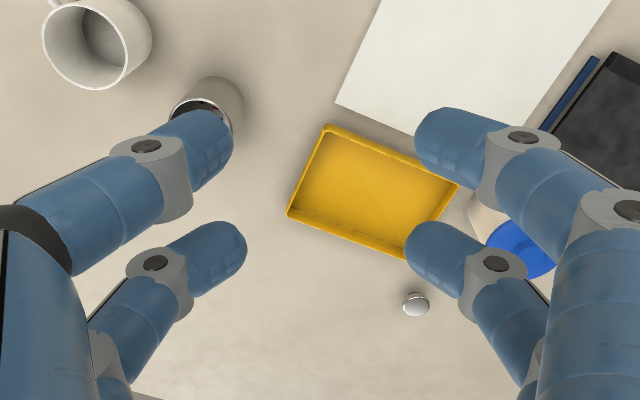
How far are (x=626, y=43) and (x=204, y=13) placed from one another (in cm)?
54.8

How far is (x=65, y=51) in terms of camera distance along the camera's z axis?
21.59 inches

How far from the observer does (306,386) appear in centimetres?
95.4

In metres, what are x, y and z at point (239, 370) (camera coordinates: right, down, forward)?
(-0.167, 0.353, 0.932)

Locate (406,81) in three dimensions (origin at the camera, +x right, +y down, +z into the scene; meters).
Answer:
(0.117, -0.161, 0.611)

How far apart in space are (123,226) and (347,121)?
575 mm

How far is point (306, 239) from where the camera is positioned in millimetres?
758

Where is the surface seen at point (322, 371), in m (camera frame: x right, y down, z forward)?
(0.005, 0.354, 0.929)

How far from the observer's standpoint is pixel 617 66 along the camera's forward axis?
1.915 feet

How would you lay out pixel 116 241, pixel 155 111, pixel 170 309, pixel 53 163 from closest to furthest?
1. pixel 116 241
2. pixel 170 309
3. pixel 155 111
4. pixel 53 163

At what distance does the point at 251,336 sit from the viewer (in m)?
0.880

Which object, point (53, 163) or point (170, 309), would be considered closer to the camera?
point (170, 309)

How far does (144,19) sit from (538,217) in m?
0.601

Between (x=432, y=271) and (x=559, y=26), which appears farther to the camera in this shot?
(x=559, y=26)

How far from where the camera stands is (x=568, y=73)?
0.607 meters

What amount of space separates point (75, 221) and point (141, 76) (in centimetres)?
60.1

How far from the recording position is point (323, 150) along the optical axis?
2.197 feet

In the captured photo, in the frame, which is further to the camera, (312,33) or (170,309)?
(312,33)

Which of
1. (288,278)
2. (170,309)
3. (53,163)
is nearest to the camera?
(170,309)

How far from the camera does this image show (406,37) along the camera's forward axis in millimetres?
582

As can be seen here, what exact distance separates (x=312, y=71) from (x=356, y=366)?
0.604 m

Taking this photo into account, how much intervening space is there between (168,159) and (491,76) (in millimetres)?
592

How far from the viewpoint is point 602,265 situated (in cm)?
6.4
